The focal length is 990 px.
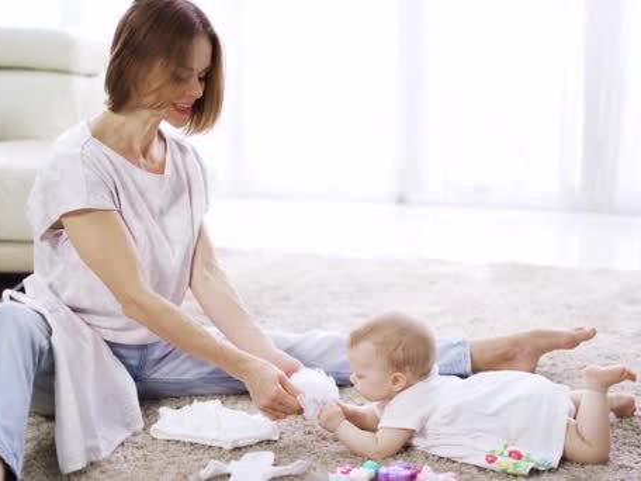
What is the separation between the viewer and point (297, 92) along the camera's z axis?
447cm

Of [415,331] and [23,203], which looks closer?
[415,331]

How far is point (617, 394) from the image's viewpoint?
177cm

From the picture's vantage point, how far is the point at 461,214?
415 cm

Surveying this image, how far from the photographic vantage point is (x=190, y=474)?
1.54m

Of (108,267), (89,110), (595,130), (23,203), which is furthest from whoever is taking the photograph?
(595,130)

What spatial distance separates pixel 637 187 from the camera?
4056mm

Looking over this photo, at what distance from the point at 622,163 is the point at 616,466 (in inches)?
105

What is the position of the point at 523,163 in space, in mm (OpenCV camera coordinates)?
(854, -322, 4182)

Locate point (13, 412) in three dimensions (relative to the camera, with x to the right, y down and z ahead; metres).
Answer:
(-0.44, 0.25, 1.41)

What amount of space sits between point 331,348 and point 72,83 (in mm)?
1564

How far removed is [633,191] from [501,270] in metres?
1.34

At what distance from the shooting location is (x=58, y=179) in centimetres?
160

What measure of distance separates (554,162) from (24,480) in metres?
3.07

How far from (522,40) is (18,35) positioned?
203 cm

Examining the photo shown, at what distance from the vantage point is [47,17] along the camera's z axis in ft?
15.5

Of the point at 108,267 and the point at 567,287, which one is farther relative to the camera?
the point at 567,287

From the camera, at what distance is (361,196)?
177 inches

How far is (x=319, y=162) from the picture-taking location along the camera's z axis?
450cm

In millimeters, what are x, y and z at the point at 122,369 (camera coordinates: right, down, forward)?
(-345, 225, 1728)

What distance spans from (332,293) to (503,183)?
174 cm

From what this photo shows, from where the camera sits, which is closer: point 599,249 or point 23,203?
point 23,203

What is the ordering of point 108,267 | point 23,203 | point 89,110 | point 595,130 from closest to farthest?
point 108,267 < point 23,203 < point 89,110 < point 595,130
